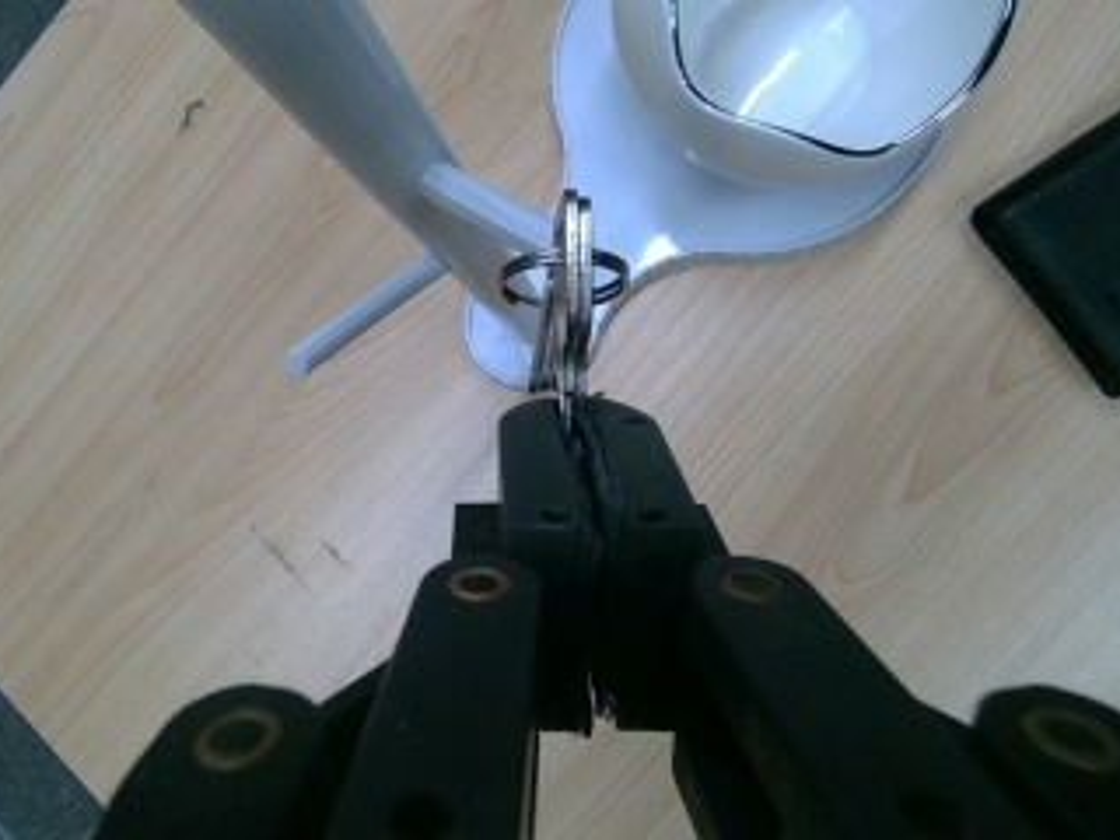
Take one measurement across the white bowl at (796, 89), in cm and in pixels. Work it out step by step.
Actual size ≈ 10.9 cm
Edges: (638, 92), (971, 92)
Size in the image = 971 - 638 = 333 px
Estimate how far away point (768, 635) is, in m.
0.07
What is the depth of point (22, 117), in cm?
38.9
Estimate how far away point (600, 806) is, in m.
0.32
